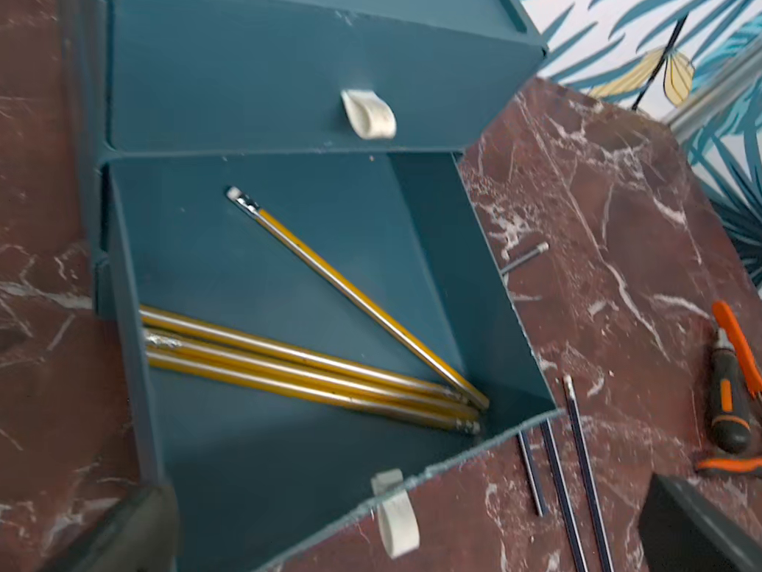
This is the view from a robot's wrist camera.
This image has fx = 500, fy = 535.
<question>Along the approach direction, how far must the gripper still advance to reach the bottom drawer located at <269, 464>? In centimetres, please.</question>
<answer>9.6 centimeters</answer>
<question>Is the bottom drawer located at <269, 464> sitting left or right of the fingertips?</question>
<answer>Left</answer>
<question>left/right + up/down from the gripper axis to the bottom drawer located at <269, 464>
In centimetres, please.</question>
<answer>Left by 6.5 centimeters / down by 11.3 centimeters</answer>
